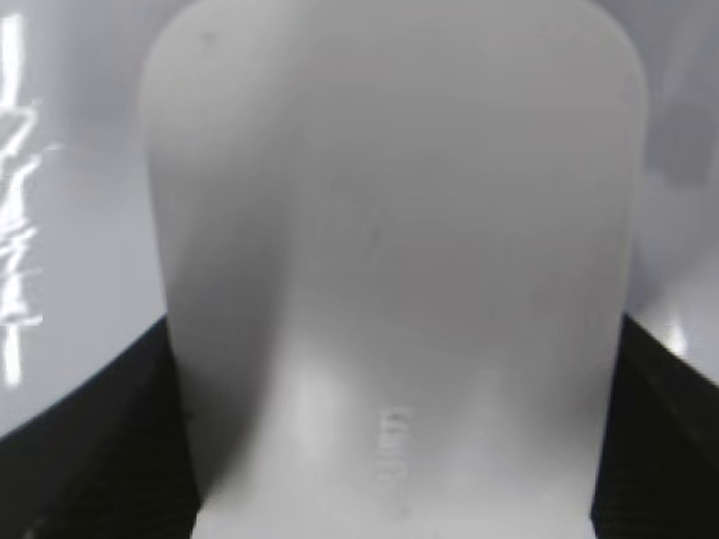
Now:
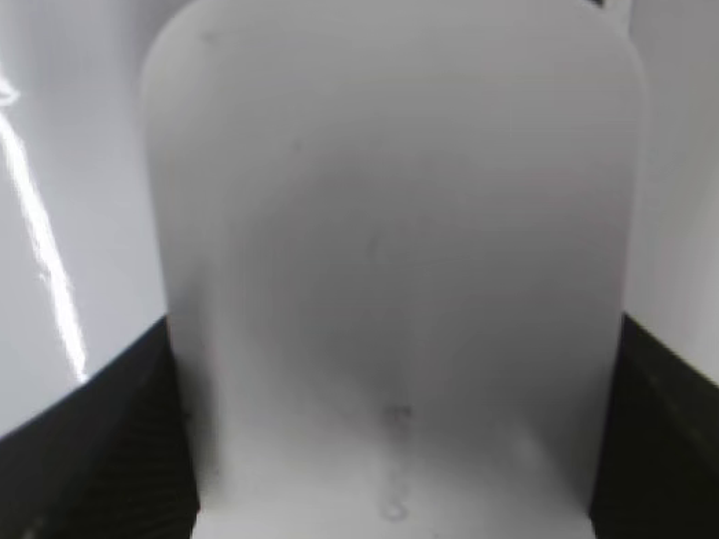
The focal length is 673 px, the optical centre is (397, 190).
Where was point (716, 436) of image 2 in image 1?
on the gripper
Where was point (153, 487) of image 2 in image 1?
on the gripper
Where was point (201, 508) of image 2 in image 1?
moved
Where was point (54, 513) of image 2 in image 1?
on the gripper
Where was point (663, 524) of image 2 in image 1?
on the gripper
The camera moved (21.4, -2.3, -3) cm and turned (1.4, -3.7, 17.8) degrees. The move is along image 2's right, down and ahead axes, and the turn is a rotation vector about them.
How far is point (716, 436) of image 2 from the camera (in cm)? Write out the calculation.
In image 1: it moves with the camera, so can't triangulate
Depth by eye ≈ 7.3 cm
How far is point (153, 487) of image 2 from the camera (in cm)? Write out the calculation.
In image 1: it moves with the camera, so can't triangulate
Depth by eye ≈ 8.6 cm
